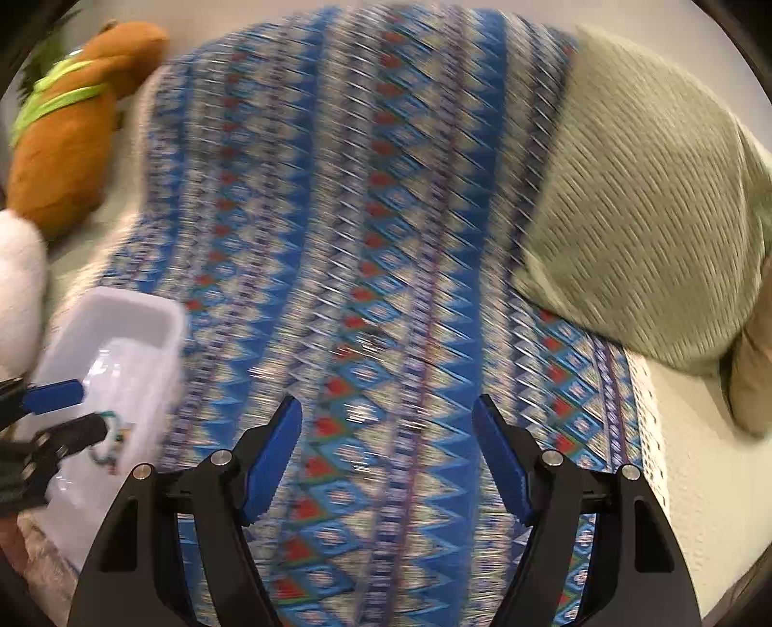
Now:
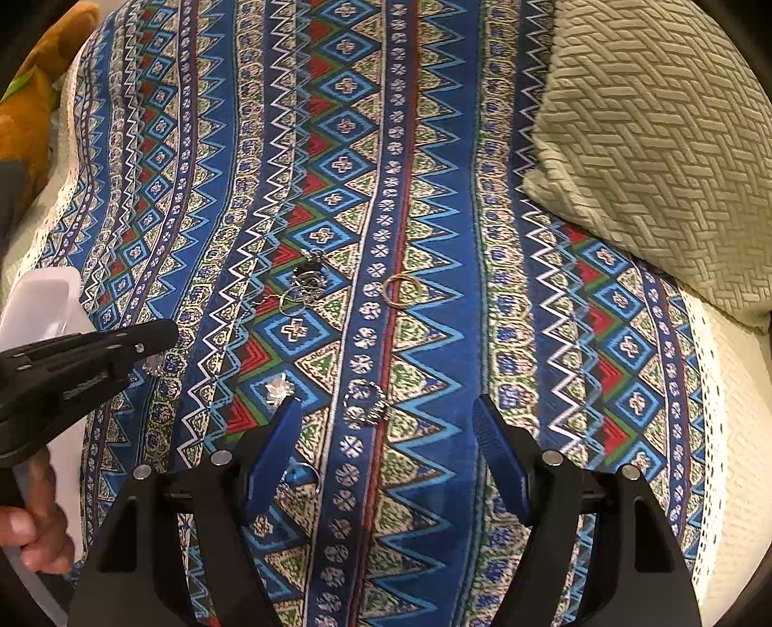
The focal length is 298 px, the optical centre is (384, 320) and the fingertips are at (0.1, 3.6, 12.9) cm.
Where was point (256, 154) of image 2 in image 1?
[325, 239]
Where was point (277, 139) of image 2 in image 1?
[343, 230]
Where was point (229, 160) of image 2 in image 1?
[302, 238]
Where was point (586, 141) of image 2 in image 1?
[558, 251]
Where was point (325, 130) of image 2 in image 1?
[380, 230]
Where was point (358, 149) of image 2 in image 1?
[403, 248]
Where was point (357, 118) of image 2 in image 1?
[404, 225]
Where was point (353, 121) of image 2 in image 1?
[401, 226]
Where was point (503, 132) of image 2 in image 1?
[503, 241]
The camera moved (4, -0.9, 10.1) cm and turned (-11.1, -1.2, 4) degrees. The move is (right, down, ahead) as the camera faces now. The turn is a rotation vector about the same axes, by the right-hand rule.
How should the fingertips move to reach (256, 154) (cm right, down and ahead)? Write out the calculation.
Same point in image 1: (325, 239)
Lens distortion: too large to triangulate
Estimated depth: about 21.1 cm
Right of the camera: about -11.1 cm
Down from the camera: about -14.4 cm
From the fingertips = (right, down, depth) - fingertips = (-11.1, -14.4, 21.1) - (0.1, 3.6, 12.9) = (-11.2, -18.0, 8.2) cm
Between the fingers? no
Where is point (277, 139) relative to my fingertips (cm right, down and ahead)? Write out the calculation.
Same point in image 1: (343, 230)
Lens distortion: too large to triangulate
Estimated depth: about 20.6 cm
Right of the camera: about -9.0 cm
Down from the camera: about -15.4 cm
From the fingertips = (right, down, depth) - fingertips = (-9.0, -15.4, 20.6) - (0.1, 3.6, 12.9) = (-9.1, -19.0, 7.7) cm
Between the fingers? no
